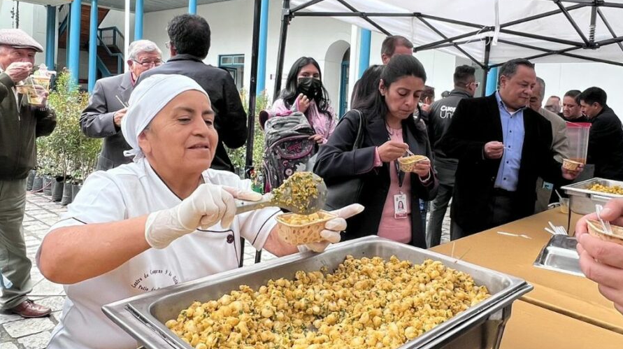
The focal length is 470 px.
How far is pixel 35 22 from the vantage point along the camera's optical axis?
56.5ft

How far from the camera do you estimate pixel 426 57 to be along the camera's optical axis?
424 inches

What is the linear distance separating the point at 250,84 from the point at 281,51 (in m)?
0.49

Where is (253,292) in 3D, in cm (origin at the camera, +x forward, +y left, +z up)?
(133, 17, -34)

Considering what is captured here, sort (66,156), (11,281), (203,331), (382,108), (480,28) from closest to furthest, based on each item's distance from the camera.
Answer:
(203,331), (382,108), (11,281), (480,28), (66,156)

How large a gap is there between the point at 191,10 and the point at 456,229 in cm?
973

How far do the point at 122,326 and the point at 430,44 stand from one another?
198 inches

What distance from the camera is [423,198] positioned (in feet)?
8.54

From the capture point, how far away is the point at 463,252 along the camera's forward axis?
2.40 metres

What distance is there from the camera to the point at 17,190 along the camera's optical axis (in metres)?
3.40

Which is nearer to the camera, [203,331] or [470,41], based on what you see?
[203,331]

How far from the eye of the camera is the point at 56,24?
16553mm

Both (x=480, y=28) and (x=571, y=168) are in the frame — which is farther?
(x=480, y=28)

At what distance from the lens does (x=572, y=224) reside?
10.3ft

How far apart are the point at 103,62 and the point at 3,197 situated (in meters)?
18.0

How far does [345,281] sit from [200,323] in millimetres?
532

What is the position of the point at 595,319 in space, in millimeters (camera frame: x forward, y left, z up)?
(1741, -1084, -553)

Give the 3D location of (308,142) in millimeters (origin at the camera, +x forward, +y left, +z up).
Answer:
(3307, 19, 228)

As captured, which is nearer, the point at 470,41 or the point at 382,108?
the point at 382,108

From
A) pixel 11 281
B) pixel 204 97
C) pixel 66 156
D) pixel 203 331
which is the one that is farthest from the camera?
pixel 66 156

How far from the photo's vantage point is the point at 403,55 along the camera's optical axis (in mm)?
2567

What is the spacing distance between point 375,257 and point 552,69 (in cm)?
904

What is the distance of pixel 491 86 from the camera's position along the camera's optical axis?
26.5ft
